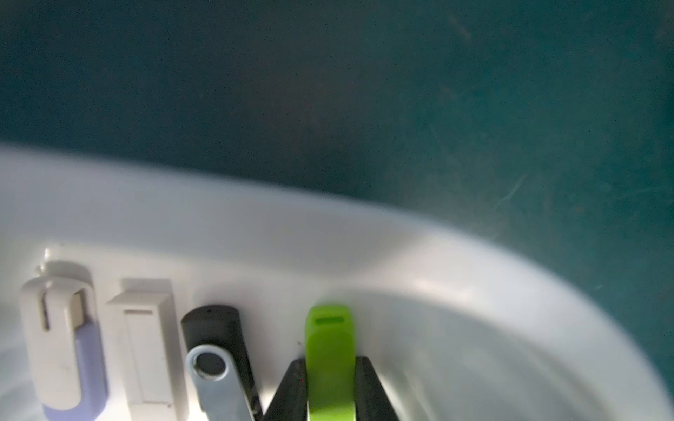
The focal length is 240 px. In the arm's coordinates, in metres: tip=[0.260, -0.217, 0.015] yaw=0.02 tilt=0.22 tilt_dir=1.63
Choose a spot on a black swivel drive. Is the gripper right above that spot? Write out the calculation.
Black swivel drive: at (215, 350)
Spot straight below the gripper: (333, 354)
Offset right in the picture ≈ -0.043 m
Offset up in the picture ≈ 0.007 m
Picture right, in the arm's axes = (cos(yaw), sin(yaw)) = (cos(0.02), sin(0.02)) = (1.000, 0.020)
Picture up, in the arm's axes = (-sin(yaw), cos(yaw)) = (-0.020, 1.000)
Move = offset right * picture right + offset up * picture up = -0.043 * (1.000, 0.020) + 0.007 * (-0.020, 1.000) = (-0.043, 0.006) m
New position = tip + move = (0.260, -0.217) + (-0.043, 0.006) = (0.217, -0.211) m
Distance to move = sqrt((-0.043)^2 + 0.006^2) = 0.043 m
Lined up (within 0.02 m)? 0.043 >= 0.02, so no
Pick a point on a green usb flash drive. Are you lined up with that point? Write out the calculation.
Green usb flash drive: at (329, 346)
Spot straight below the gripper: (333, 354)
Offset right in the picture ≈ -0.001 m
Offset up in the picture ≈ 0.012 m
Picture right, in the arm's axes = (cos(yaw), sin(yaw)) = (cos(0.02), sin(0.02)) = (1.000, 0.020)
Picture up, in the arm's axes = (-sin(yaw), cos(yaw)) = (-0.020, 1.000)
Move = offset right * picture right + offset up * picture up = -0.001 * (1.000, 0.020) + 0.012 * (-0.020, 1.000) = (-0.001, 0.012) m
New position = tip + move = (0.260, -0.217) + (-0.001, 0.012) = (0.259, -0.205) m
Distance to move = sqrt((-0.001)^2 + 0.012^2) = 0.012 m
Lined up (within 0.02 m)? 0.012 < 0.02, so yes
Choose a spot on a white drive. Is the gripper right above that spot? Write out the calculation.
White drive: at (145, 342)
Spot straight below the gripper: (333, 354)
Offset right in the picture ≈ -0.072 m
Offset up in the picture ≈ 0.007 m
Picture right, in the arm's axes = (cos(yaw), sin(yaw)) = (cos(0.02), sin(0.02)) = (1.000, 0.020)
Picture up, in the arm's axes = (-sin(yaw), cos(yaw)) = (-0.020, 1.000)
Move = offset right * picture right + offset up * picture up = -0.072 * (1.000, 0.020) + 0.007 * (-0.020, 1.000) = (-0.072, 0.006) m
New position = tip + move = (0.260, -0.217) + (-0.072, 0.006) = (0.188, -0.211) m
Distance to move = sqrt((-0.072)^2 + 0.006^2) = 0.072 m
Lined up (within 0.02 m)? 0.072 >= 0.02, so no
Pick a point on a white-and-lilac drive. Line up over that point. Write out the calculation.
White-and-lilac drive: at (62, 342)
Spot straight below the gripper: (333, 354)
Offset right in the picture ≈ -0.105 m
Offset up in the picture ≈ 0.007 m
Picture right, in the arm's axes = (cos(yaw), sin(yaw)) = (cos(0.02), sin(0.02)) = (1.000, 0.020)
Picture up, in the arm's axes = (-sin(yaw), cos(yaw)) = (-0.020, 1.000)
Move = offset right * picture right + offset up * picture up = -0.105 * (1.000, 0.020) + 0.007 * (-0.020, 1.000) = (-0.105, 0.005) m
New position = tip + move = (0.260, -0.217) + (-0.105, 0.005) = (0.155, -0.212) m
Distance to move = sqrt((-0.105)^2 + 0.005^2) = 0.105 m
Lined up already (within 0.02 m)? 0.105 >= 0.02, so no
